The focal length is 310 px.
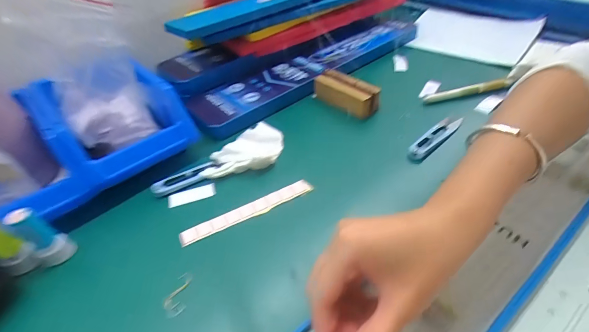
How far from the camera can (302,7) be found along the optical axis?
0.487 m

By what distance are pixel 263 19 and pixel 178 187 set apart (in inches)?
10.58

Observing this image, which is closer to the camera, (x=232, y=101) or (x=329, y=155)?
(x=232, y=101)

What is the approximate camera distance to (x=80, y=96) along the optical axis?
0.385 meters

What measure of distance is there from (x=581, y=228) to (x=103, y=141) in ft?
1.595

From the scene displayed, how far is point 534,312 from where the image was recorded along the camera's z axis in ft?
0.742

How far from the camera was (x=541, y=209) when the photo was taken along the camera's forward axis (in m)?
0.292

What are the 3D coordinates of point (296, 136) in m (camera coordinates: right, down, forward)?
(0.004, -0.046, 0.490)

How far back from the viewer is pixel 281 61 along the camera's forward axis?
50.4cm

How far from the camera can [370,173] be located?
0.532 m

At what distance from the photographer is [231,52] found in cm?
48.2

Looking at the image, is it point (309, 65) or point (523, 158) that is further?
point (309, 65)

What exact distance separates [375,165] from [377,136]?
0.055 meters

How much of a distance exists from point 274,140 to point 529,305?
295 millimetres

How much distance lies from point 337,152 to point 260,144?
0.551 ft

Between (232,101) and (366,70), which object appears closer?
(232,101)

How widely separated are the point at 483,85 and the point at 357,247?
388 mm

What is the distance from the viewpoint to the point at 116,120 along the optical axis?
359 mm

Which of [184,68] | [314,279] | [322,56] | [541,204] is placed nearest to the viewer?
[314,279]

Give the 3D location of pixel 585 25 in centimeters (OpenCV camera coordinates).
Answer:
(49.0, -23.6, 53.4)

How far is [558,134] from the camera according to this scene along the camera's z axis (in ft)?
0.829

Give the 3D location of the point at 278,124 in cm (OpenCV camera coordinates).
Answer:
(-2.4, -6.2, 46.7)

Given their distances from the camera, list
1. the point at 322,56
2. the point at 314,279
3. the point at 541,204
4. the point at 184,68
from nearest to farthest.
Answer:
the point at 314,279 → the point at 541,204 → the point at 184,68 → the point at 322,56
